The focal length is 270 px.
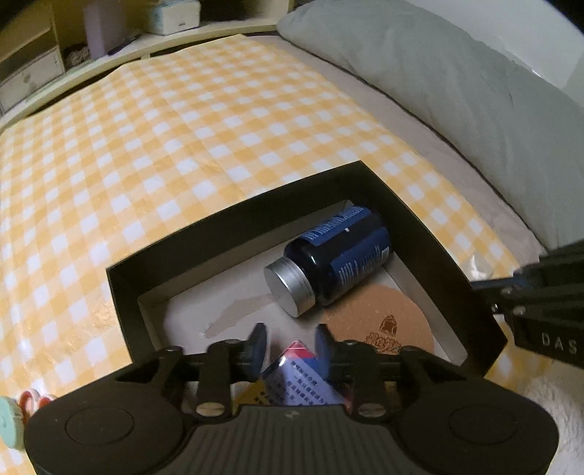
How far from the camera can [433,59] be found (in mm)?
303

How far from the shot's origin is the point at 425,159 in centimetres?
31.7

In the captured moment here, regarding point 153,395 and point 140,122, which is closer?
point 153,395

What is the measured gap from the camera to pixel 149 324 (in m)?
0.174

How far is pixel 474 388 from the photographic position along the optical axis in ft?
0.198

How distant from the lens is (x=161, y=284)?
6.81 inches

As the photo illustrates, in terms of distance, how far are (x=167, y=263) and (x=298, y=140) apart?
211 millimetres

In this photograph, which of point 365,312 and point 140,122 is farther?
point 140,122

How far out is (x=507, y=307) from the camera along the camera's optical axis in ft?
0.372

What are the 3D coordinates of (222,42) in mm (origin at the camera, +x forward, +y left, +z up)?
(389, 136, 441)

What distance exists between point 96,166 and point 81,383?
231 millimetres

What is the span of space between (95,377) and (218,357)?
155 mm

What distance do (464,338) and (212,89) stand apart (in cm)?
41.5

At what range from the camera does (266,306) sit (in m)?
0.200

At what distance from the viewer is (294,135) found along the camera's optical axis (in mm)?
294

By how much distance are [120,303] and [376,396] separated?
0.459ft

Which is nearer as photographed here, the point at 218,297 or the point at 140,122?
the point at 218,297

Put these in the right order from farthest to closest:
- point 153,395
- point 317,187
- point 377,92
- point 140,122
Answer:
point 377,92, point 140,122, point 317,187, point 153,395

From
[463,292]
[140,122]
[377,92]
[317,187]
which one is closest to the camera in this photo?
[463,292]

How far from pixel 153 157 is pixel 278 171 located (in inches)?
5.45

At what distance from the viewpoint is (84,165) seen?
9.29 inches

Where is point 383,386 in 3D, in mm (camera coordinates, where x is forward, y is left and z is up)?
(71, -27, -35)

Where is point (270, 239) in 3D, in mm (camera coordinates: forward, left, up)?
(210, 16, 21)
